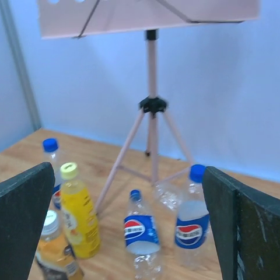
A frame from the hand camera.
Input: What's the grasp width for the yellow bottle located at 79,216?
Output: Side to side, the width of the yellow bottle located at 79,216 is about 5.9 centimeters.
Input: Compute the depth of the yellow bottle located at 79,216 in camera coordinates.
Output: Along the camera's viewing axis, the yellow bottle located at 79,216 is 47.7 centimeters out.
